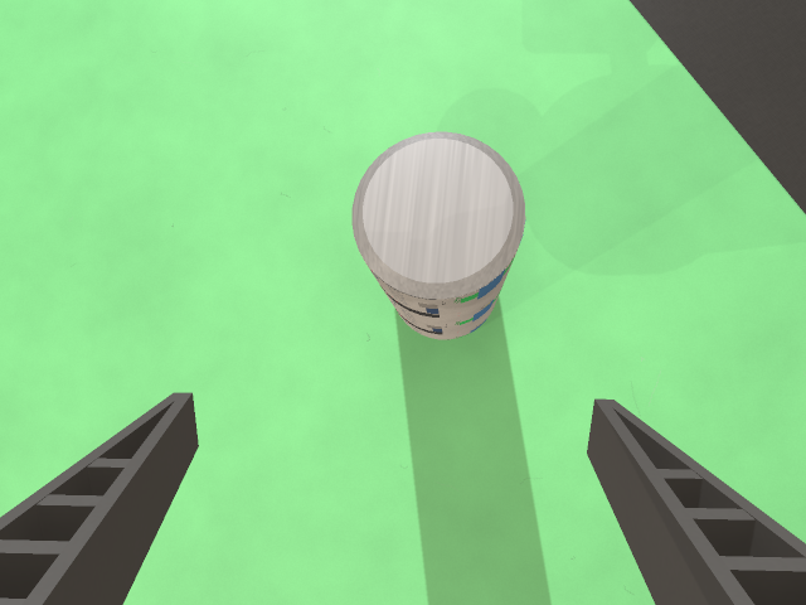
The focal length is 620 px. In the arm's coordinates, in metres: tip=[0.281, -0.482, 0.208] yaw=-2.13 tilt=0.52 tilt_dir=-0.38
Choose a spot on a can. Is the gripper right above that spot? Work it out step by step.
Can: pixel (440, 230)
Going straight down, the gripper lands at: (430, 409)
Error right in the picture ≈ 0.008 m
Error up in the picture ≈ 0.055 m
Picture right, in the arm's axes = (cos(yaw), sin(yaw)) = (cos(-2.13), sin(-2.13)) = (-0.531, -0.848)
Picture up, in the arm's axes = (-sin(yaw), cos(yaw)) = (0.848, -0.531)
Move = error right × picture right + error up × picture up = 0.008 × (-0.531, -0.848) + 0.055 × (0.848, -0.531) = (0.042, -0.036) m
Target = tip + move = (0.281, -0.482) + (0.042, -0.036) = (0.323, -0.518) m
Distance to move = √(0.042² + (-0.036)²) = 0.055 m
Lined up (within 0.02 m)? 0.055 ≥ 0.02, so no
